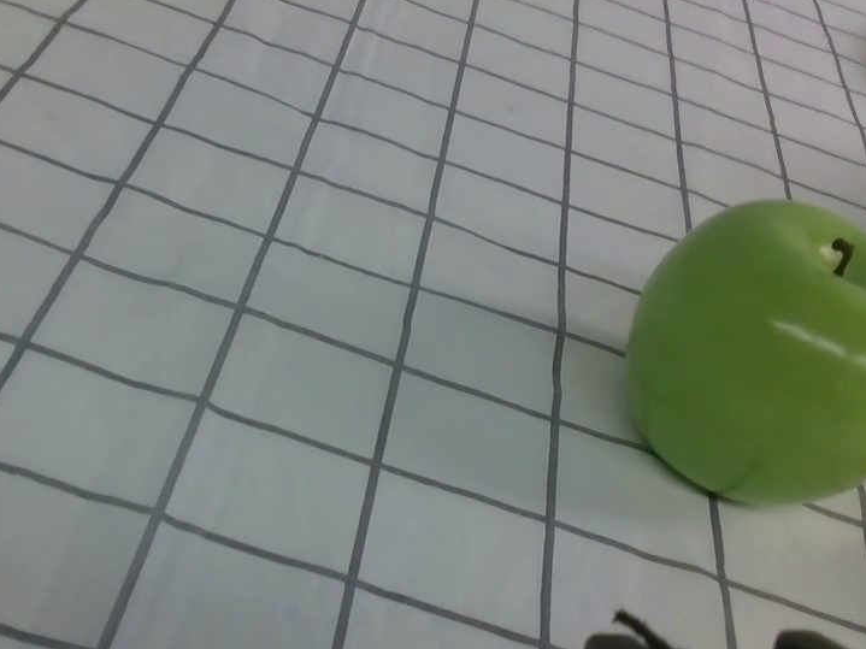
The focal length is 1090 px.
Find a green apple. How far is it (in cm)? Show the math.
Position in the image: (788, 354)
Opposite edges: (701, 486), (864, 233)
Span in pixels = √((864 − 701)² + (486 − 233)²) = 301 px
True span ≈ 7.6 cm
Depth = focal length × true span ÷ span in pixels = 1090 × 7.6 ÷ 301 = 27.5 cm
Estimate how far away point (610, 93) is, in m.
0.459
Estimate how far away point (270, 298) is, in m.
0.310
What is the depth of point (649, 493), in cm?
29.7
